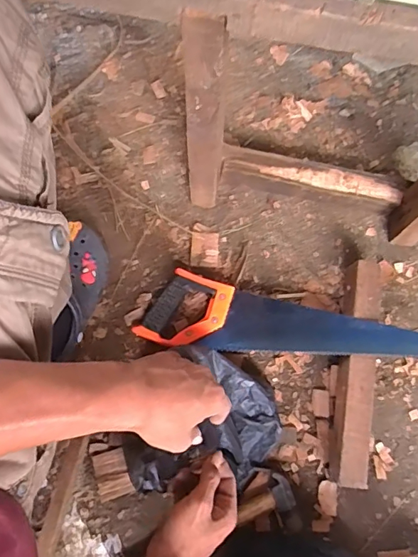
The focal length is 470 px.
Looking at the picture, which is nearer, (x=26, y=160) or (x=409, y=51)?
(x=26, y=160)

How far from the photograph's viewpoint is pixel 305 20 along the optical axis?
38.6cm

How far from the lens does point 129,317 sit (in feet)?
2.420

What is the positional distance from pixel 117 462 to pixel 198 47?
1.760 feet

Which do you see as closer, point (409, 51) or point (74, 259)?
point (409, 51)

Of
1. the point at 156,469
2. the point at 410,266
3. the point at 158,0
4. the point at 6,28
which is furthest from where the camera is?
the point at 410,266

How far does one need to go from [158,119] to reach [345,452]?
61.1 centimetres

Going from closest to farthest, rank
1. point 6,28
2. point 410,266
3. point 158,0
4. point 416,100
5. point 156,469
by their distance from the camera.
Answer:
1. point 6,28
2. point 158,0
3. point 156,469
4. point 410,266
5. point 416,100

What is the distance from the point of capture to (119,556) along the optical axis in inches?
24.21

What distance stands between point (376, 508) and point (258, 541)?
0.560 feet

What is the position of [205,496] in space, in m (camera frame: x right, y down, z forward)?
(-0.004, 0.225, 0.485)

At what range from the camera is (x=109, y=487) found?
2.107 ft

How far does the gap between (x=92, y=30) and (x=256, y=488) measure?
0.839m

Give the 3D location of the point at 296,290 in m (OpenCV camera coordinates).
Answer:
(0.138, 0.020, 0.742)

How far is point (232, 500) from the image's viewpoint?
0.514 meters

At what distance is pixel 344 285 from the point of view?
74.2 centimetres

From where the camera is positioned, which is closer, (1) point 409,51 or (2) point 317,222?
(1) point 409,51

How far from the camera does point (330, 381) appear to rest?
27.83 inches

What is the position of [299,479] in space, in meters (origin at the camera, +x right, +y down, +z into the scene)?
(0.128, 0.286, 0.668)

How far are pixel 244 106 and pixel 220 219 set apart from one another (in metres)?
0.221

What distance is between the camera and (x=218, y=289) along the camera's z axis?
2.375ft

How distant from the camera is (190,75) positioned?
47.3cm

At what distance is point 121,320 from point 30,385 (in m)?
0.431
